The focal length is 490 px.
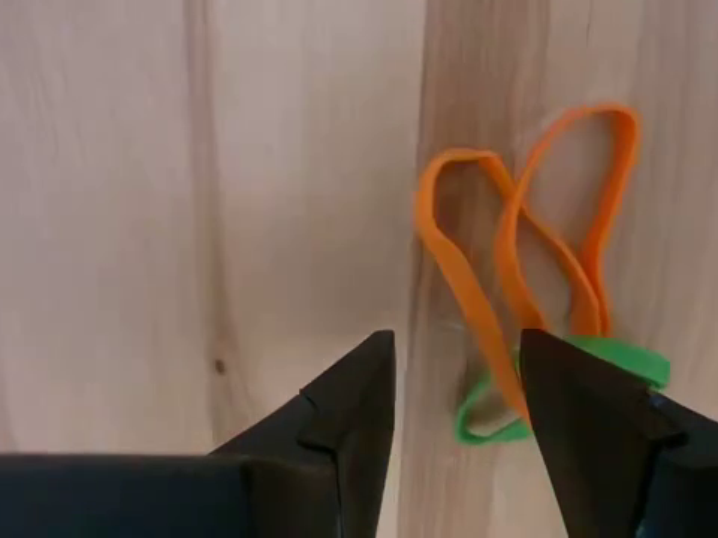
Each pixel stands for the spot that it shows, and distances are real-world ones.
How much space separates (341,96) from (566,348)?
0.068m

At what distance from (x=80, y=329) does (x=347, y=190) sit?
0.068m

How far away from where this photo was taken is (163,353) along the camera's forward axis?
11.7cm

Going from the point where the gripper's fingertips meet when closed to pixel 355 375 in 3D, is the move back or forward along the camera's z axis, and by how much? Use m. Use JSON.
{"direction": "back", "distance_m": 0.027}

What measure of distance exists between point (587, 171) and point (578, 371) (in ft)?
0.163

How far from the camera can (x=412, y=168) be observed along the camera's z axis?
105 mm

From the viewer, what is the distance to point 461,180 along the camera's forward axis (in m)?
0.105

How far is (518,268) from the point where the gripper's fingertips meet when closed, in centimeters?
2.5

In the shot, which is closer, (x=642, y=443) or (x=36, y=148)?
(x=642, y=443)

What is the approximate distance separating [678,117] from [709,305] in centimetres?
4.9

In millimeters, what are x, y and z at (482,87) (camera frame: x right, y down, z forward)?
(26, -38, 100)

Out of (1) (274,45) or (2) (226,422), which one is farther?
(2) (226,422)

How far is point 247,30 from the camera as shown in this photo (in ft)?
0.322

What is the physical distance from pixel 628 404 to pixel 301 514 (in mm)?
48

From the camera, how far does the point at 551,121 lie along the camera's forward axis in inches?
4.01

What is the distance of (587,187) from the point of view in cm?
10.6

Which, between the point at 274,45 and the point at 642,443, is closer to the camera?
the point at 642,443

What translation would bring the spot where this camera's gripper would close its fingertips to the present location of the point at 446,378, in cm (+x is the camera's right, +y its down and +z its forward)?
(0.0, 0.7, 1.2)

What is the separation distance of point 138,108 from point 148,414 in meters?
0.070

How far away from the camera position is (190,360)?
4.64 inches

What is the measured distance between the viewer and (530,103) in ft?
0.331

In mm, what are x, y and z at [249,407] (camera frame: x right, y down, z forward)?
(-26, 34, 121)

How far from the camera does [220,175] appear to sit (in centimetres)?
10.6

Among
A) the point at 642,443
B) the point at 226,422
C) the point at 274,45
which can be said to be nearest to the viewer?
the point at 642,443

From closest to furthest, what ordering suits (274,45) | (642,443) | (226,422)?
1. (642,443)
2. (274,45)
3. (226,422)

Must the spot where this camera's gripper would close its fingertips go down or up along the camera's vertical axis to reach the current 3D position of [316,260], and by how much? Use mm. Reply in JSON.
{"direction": "up", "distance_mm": 22}

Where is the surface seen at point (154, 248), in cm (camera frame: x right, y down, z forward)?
(-4.4, -0.4, 11.0)
